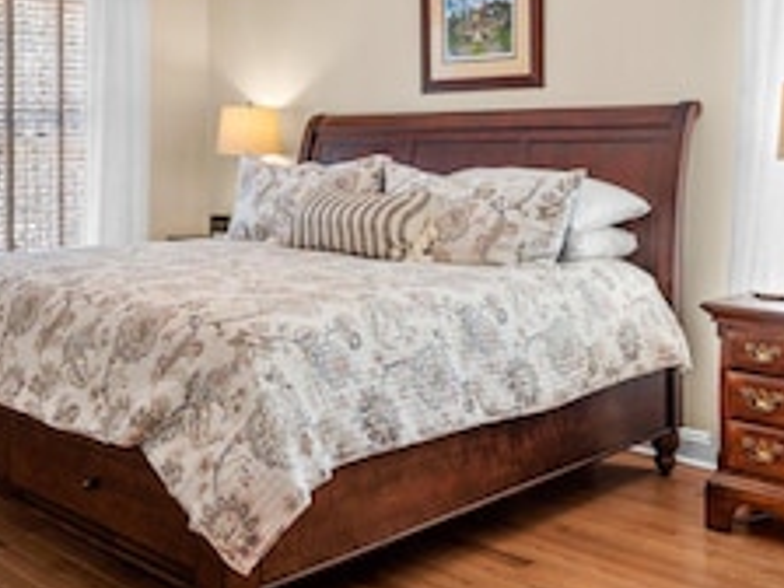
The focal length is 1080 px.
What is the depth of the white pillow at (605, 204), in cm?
417.6
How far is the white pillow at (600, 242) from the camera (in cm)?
412.5
